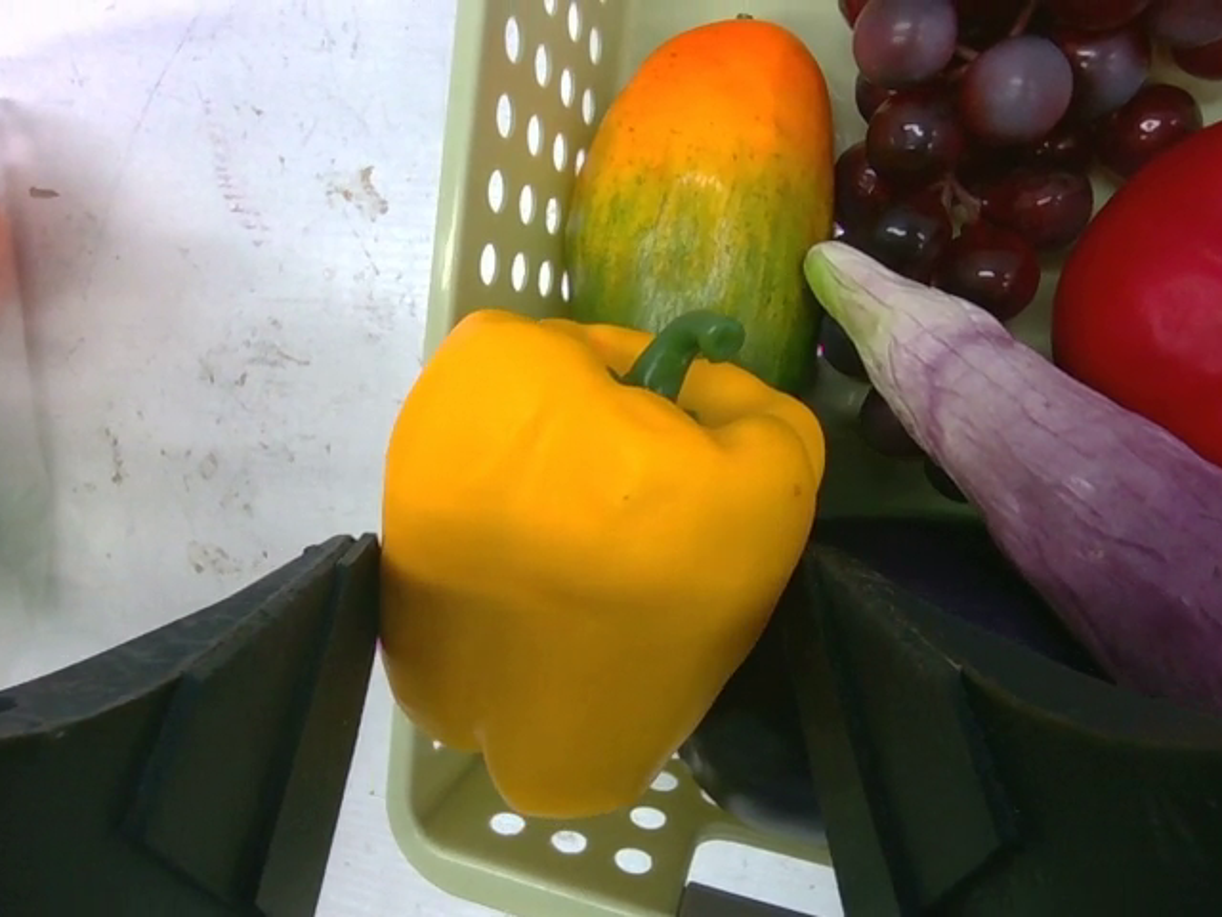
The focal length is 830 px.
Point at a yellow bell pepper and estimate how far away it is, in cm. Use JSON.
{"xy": [606, 467], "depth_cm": 11.9}
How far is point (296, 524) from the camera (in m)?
0.27
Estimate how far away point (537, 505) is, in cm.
12.2
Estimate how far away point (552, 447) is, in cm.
12.2
